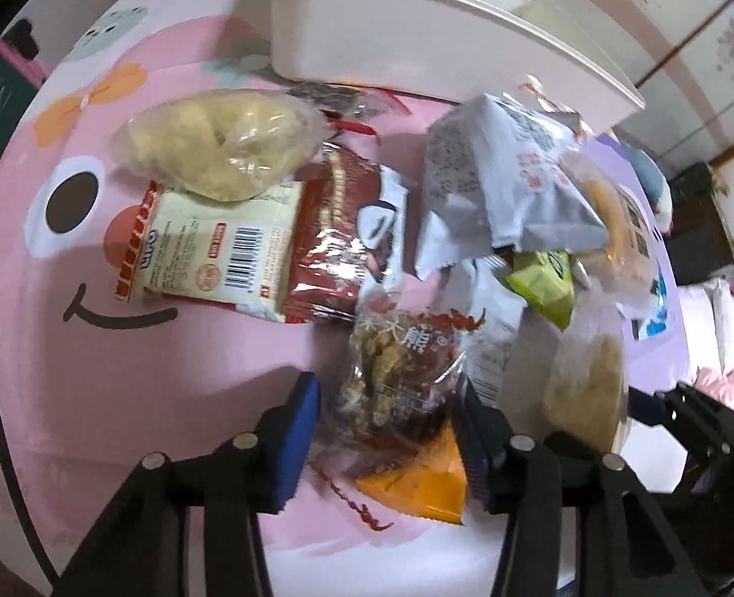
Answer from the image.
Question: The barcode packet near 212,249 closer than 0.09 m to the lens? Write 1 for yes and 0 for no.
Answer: 0

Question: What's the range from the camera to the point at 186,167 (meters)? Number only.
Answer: 0.106

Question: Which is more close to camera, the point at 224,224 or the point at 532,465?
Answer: point at 532,465

